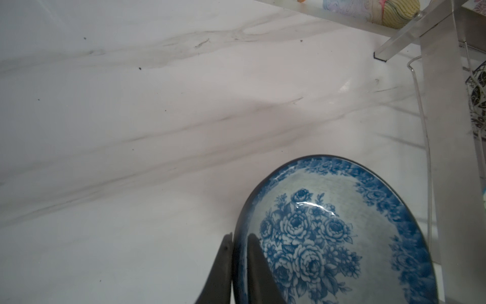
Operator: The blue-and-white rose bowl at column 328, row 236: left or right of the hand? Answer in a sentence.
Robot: To grasp the blue-and-white rose bowl at column 328, row 236, the jaws have to slide right.
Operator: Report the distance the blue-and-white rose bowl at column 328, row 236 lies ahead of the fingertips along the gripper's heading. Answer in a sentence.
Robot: Along where the gripper points, the separation between its tips and the blue-and-white rose bowl at column 328, row 236 is 0.031m.
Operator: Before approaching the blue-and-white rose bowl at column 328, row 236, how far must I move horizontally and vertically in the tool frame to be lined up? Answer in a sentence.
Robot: To line the gripper up with the blue-and-white rose bowl at column 328, row 236 in its own frame, it should move 0.071m to the right and 0.034m down.
